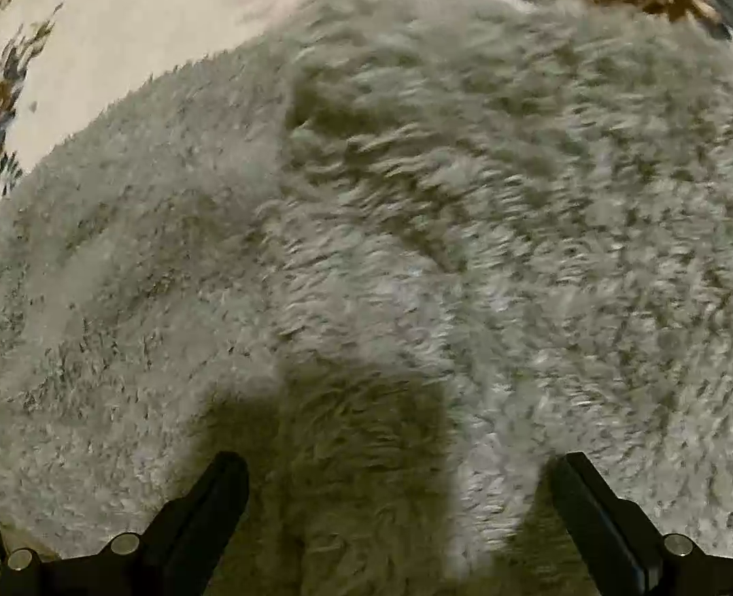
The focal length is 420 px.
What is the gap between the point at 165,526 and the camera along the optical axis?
0.07m

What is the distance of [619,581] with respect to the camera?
0.193 ft

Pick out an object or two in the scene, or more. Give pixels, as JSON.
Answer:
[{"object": "floral blanket", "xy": [84, 16]}, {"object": "grey pants", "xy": [438, 260]}]

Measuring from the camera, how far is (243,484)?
11.0cm

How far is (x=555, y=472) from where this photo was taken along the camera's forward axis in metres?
0.10

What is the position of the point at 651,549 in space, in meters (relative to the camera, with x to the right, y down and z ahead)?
(0.055, 0.048, 0.057)

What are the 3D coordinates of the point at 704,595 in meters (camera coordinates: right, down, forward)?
(0.057, 0.050, 0.040)

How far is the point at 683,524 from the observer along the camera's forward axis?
8.8 cm

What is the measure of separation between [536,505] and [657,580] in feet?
0.16

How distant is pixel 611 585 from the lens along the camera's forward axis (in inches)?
2.42

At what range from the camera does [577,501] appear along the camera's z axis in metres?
0.09

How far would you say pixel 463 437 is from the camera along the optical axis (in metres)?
0.10
